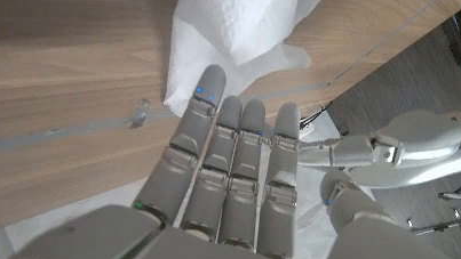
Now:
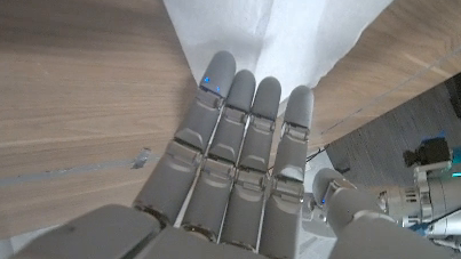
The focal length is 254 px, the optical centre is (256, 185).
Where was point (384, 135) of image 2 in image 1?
[383, 92]
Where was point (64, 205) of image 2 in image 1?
[59, 184]
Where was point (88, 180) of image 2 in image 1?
[81, 148]
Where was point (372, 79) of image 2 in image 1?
[391, 2]
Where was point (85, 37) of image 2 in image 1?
out of view
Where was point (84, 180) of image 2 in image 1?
[76, 148]
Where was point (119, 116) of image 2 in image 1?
[109, 45]
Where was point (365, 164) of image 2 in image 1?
[365, 125]
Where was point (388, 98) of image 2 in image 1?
[400, 35]
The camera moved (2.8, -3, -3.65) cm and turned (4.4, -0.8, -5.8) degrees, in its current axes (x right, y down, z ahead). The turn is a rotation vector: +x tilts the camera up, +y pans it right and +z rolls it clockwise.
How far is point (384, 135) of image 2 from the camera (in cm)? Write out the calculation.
In image 1: (383, 92)
Lens distortion: small, but non-square pixels can throw off triangulation
Depth ≈ 157.4 cm
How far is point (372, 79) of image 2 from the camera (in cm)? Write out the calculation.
In image 1: (391, 2)
Lens distortion: small, but non-square pixels can throw off triangulation
Depth ≈ 38.8 cm
